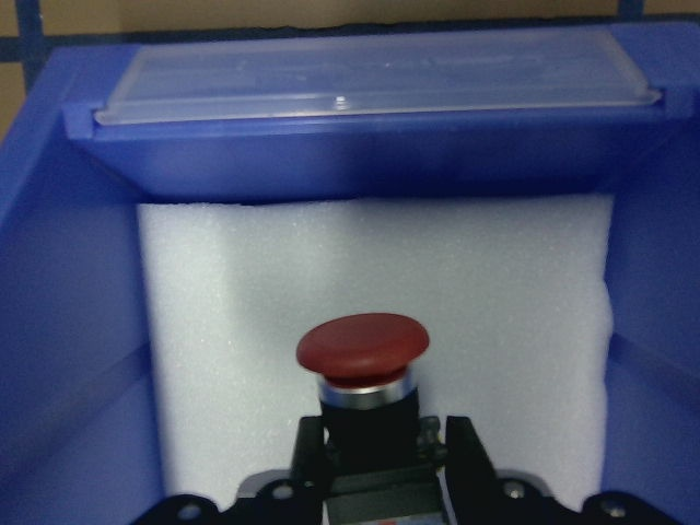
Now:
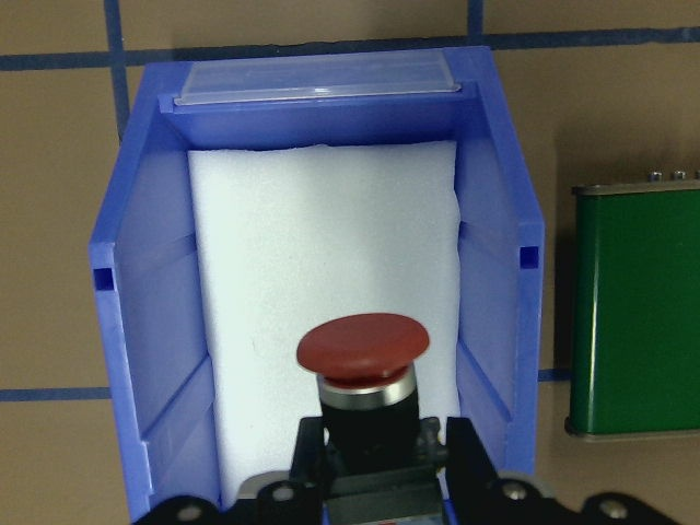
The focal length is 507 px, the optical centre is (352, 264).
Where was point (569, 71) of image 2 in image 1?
out of view
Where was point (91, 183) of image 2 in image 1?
hidden
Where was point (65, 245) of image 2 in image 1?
out of view
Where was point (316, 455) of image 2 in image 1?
on the gripper
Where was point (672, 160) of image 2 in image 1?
out of view
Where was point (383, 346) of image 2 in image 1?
moved
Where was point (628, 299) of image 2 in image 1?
out of view
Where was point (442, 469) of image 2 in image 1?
on the gripper
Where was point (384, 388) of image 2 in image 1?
moved
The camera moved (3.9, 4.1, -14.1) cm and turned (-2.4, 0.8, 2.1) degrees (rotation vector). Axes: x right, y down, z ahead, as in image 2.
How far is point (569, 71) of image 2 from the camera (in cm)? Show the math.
Match in image 1: out of view, so can't triangulate
Depth ≈ 34.5 cm
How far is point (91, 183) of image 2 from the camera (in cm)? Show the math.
Match in image 1: hidden, so can't triangulate
Depth ≈ 35.4 cm
